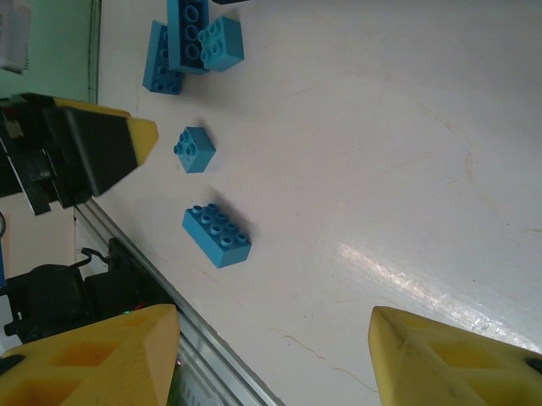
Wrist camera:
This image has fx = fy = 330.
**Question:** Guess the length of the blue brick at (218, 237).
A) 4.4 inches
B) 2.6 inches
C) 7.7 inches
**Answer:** B

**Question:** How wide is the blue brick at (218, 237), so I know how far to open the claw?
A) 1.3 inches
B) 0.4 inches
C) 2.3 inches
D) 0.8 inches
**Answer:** A

